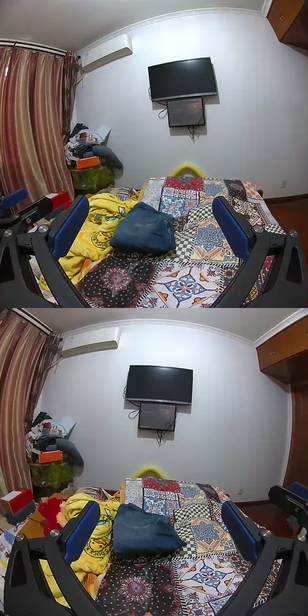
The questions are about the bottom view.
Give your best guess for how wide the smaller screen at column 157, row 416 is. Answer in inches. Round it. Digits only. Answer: 15
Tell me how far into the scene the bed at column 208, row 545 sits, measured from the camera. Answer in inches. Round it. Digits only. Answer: 18
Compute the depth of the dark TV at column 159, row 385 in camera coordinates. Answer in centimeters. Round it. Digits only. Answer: 140
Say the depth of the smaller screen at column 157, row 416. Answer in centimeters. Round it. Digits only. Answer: 147
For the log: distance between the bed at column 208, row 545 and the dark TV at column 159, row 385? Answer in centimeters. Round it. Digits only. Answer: 148
